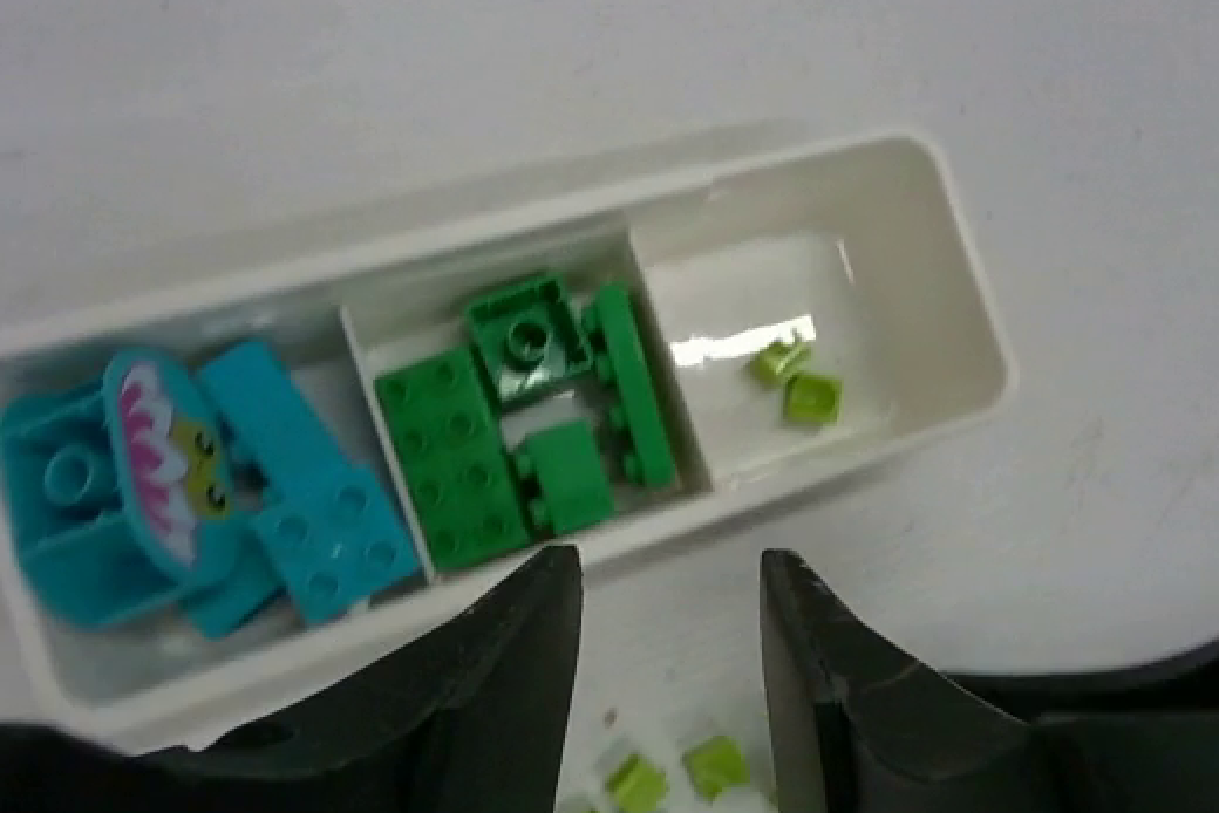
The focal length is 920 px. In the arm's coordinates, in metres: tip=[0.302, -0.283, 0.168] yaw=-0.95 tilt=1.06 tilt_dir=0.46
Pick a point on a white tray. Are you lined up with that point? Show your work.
White tray: at (835, 242)
Going straight down, the gripper lands at: (567, 585)
Error right in the image ≈ 0.096 m
Error up in the image ≈ 0.127 m
Image right, in the arm's axes = (cos(yaw), sin(yaw)) = (cos(-0.95), sin(-0.95)) = (0.582, -0.813)
Image up, in the arm's axes = (-sin(yaw), cos(yaw)) = (0.813, 0.582)
Move = error right × image right + error up × image up = 0.096 × (0.582, -0.813) + 0.127 × (0.813, 0.582) = (0.159, -0.004) m
Target = tip + move = (0.302, -0.283) + (0.159, -0.004) = (0.461, -0.287) m
Length of the move = √(0.159² + (-0.004)²) = 0.159 m
Lined up (within 0.02 m)? 0.159 ≥ 0.02, so no
